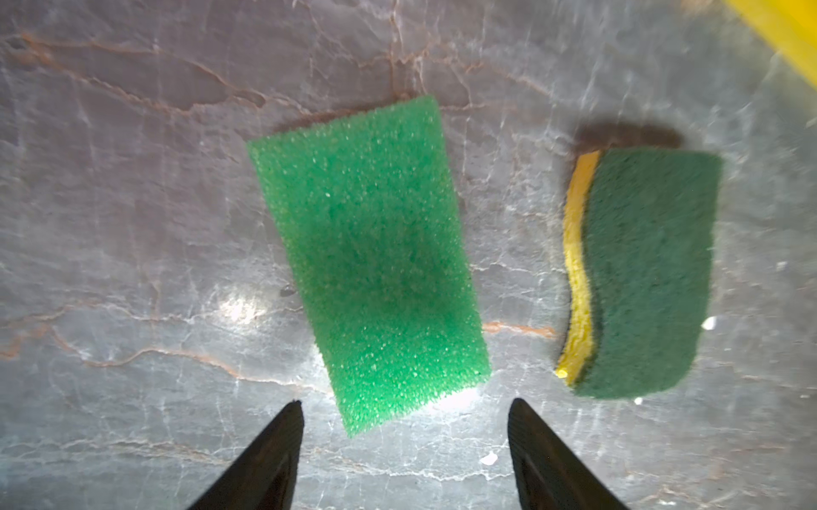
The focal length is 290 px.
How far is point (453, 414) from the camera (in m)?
0.154
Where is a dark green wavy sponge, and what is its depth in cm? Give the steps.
Position in the image: (355, 177)
Edges: (298, 289), (460, 233)
Size in the image = √((460 - 298)² + (289 - 233)²) = 171 px
Real size ≈ 6.5 cm
Depth = focal length × real size / size in the image = 290 × 6.5 / 171 = 11.0 cm
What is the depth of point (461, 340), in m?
0.120
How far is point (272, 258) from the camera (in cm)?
12.2
